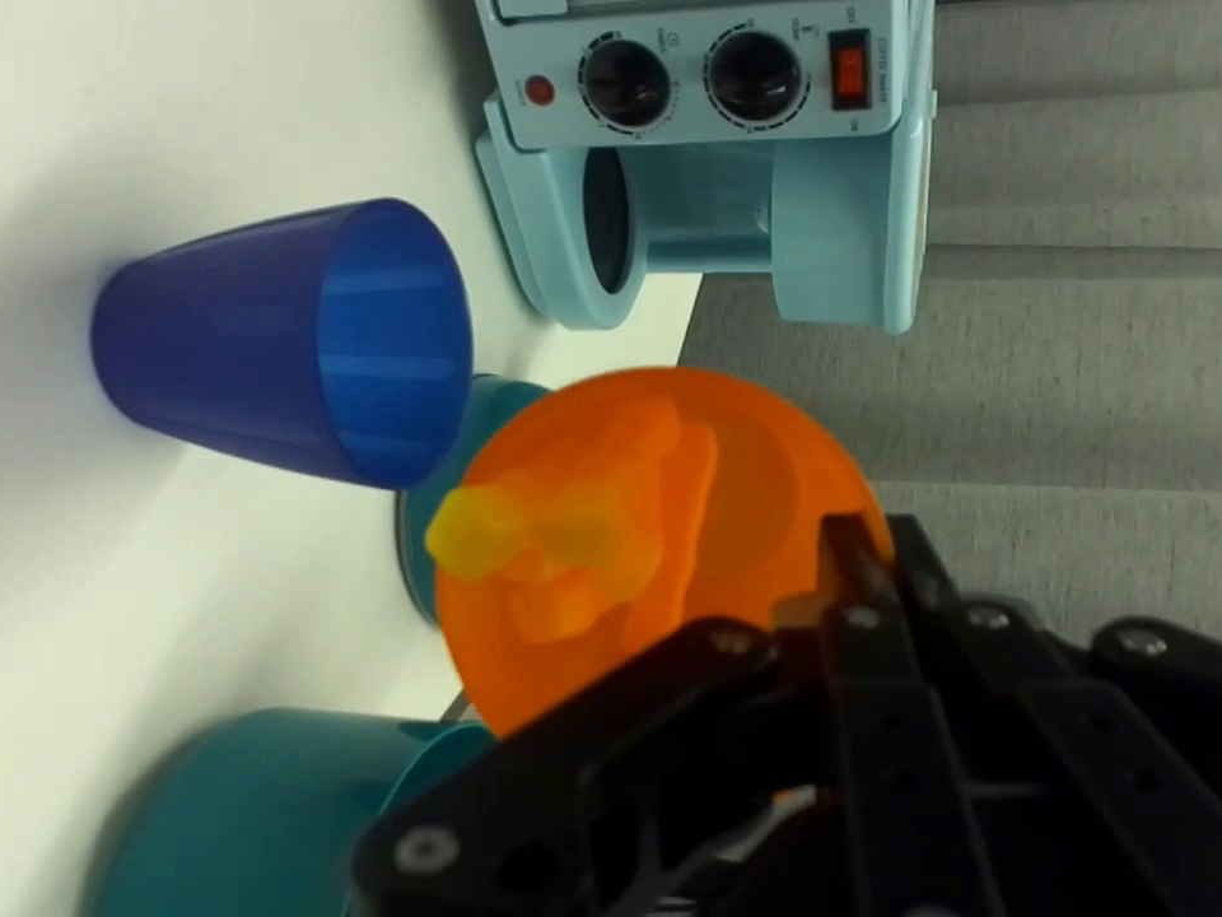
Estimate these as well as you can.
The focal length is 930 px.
Say the depth of the blue cup near (281,335). Tell me briefly.
=> Somewhere near 22.5 cm.
How wide is the blue cup near (281,335) where the fingers would close on it? Answer in a sentence.
=> It measures about 6.6 cm.
